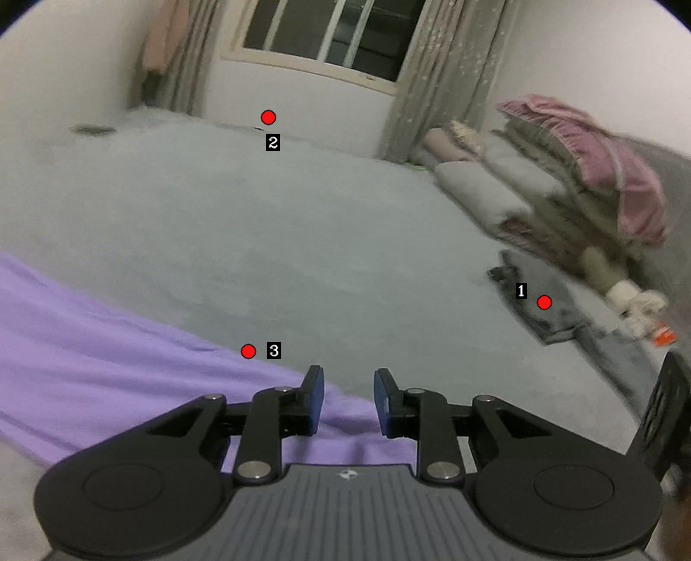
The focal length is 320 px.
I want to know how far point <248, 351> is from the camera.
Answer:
About 0.231 metres.
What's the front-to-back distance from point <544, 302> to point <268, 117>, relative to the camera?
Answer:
About 1.660 metres.
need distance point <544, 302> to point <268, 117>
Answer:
About 2.340 metres.
